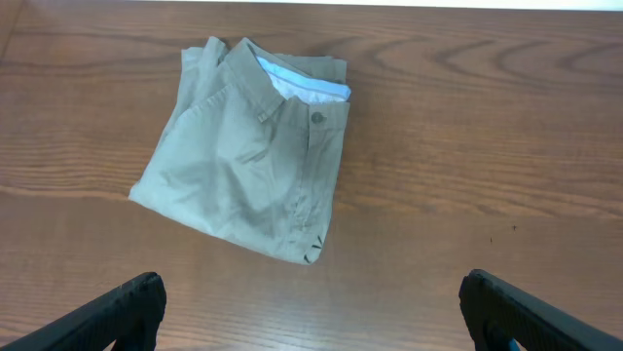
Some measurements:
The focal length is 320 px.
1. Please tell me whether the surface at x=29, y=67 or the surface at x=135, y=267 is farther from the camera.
the surface at x=29, y=67
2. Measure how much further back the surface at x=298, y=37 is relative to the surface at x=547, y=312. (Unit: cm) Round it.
45 cm
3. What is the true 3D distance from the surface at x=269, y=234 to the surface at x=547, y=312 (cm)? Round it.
35 cm
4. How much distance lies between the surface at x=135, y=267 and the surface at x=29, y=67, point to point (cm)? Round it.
39 cm
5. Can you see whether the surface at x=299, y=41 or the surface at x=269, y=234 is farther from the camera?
the surface at x=299, y=41
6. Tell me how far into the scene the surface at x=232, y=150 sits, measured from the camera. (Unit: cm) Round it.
44 cm
